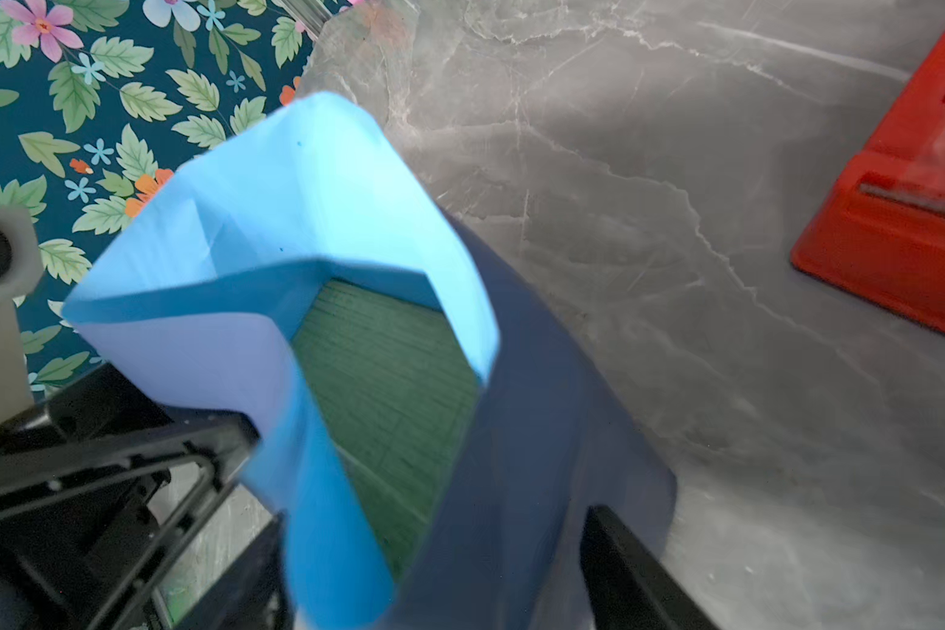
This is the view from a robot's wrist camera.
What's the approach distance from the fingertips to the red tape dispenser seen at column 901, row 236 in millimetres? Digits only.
61

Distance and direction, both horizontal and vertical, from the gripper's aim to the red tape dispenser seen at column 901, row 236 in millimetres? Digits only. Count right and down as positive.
149, -44

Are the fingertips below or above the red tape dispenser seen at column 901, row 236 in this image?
below

